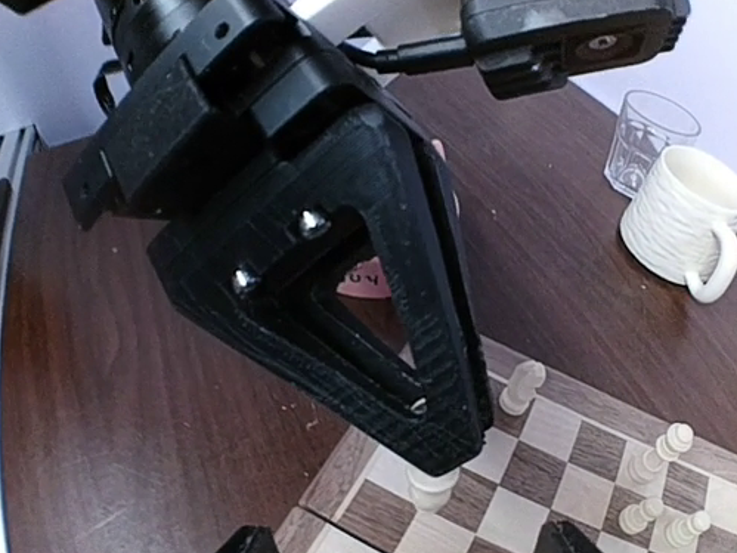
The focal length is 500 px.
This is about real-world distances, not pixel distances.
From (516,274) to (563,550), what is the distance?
310mm

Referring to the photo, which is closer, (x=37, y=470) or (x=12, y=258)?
(x=37, y=470)

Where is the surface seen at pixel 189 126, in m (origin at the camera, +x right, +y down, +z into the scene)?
(-0.033, -0.027, 0.086)

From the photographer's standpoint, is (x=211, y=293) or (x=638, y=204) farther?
(x=638, y=204)

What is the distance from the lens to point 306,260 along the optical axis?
110 mm

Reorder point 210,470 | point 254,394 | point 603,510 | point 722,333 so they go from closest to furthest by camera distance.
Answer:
point 603,510 < point 210,470 < point 254,394 < point 722,333

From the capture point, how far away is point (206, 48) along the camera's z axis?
3.24 inches

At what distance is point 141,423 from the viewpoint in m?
0.272

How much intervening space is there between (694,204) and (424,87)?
0.353 meters

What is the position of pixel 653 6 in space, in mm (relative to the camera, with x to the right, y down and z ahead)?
(59, -57, 83)

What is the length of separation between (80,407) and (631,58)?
32.9 centimetres

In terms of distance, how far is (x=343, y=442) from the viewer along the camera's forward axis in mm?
249

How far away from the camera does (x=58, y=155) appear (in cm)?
45.6

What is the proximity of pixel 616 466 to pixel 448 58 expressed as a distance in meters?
0.236

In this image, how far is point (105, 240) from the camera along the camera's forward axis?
37.4 cm

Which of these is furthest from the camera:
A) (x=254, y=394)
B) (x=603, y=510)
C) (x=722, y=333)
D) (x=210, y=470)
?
(x=722, y=333)

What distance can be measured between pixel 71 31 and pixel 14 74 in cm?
9.0

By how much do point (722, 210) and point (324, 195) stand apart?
1.164ft

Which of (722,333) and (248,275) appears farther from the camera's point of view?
(722,333)

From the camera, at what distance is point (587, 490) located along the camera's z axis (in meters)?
0.232

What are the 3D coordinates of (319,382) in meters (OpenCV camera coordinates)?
(-0.011, 0.024, 0.112)

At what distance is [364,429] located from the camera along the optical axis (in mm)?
111

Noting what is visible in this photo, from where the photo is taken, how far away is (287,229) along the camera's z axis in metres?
0.102
